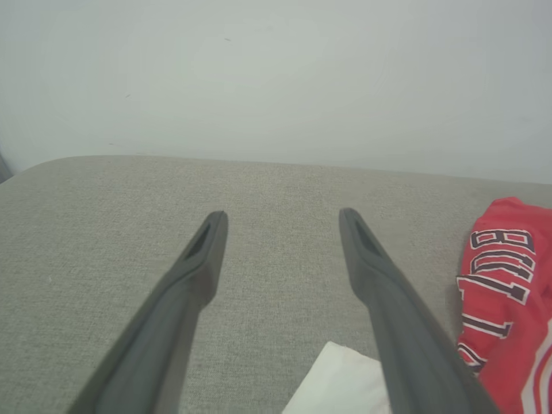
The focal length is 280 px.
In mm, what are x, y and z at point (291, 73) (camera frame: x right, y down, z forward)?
(30, -261, 542)

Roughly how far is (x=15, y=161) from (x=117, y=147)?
27.2 cm

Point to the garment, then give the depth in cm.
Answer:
[510, 299], 18.7 cm

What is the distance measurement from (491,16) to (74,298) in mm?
740

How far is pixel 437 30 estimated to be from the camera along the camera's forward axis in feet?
1.584

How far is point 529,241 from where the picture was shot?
0.706 ft

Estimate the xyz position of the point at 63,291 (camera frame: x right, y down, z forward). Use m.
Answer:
(-0.181, 0.072, 0.248)

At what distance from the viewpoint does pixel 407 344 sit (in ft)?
0.191

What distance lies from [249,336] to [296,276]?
6.8 centimetres

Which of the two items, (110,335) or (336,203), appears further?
(336,203)

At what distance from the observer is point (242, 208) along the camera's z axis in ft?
1.127

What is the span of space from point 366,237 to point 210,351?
17.3 centimetres

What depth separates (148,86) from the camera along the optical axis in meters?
0.573

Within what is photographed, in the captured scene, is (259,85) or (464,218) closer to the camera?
(464,218)

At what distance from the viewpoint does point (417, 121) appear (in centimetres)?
58.4

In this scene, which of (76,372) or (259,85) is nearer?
(76,372)

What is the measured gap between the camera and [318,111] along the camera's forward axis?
0.582 metres

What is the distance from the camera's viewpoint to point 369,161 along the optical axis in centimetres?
64.7
